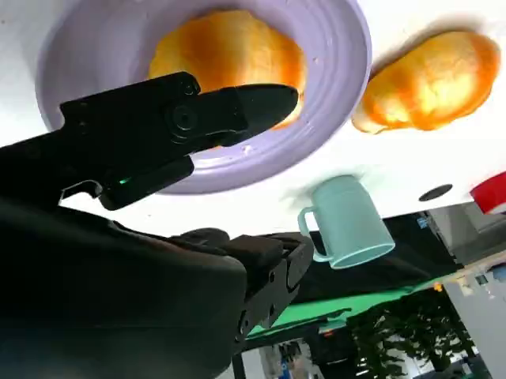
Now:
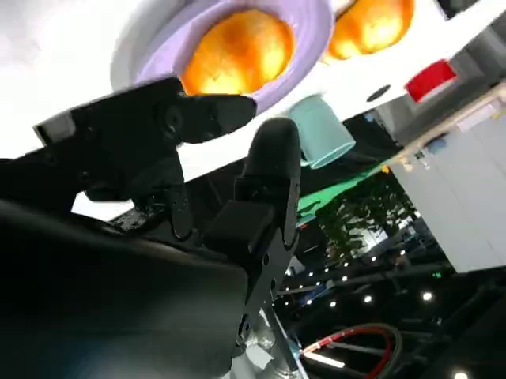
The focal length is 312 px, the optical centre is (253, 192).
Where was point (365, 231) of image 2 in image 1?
[407, 356]
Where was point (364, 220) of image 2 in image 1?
[407, 342]
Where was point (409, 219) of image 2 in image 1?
[464, 354]
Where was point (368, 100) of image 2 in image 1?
[421, 199]
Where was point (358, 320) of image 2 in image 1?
out of view
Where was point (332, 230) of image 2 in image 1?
[366, 344]
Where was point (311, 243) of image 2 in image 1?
[340, 354]
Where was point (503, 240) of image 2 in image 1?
out of view
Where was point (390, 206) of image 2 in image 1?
[440, 332]
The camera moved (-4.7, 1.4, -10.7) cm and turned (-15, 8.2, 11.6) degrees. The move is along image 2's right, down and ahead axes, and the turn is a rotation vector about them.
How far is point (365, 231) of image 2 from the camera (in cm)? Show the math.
Same point in image 1: (407, 356)
Lens distortion: small
Corrected for the turn = (407, 356) rotated by (15, -8.2, -11.6) degrees = (363, 232)
Parallax in x = 363 - 365 = -2 px, too small to triangulate
Depth ~ 430.8 cm
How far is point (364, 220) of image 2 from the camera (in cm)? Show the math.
Same point in image 1: (407, 342)
Lens distortion: small
Corrected for the turn = (407, 342) rotated by (15, -8.2, -11.6) degrees = (362, 221)
Parallax in x = 362 - 364 = -2 px, too small to triangulate
Depth ~ 426.3 cm
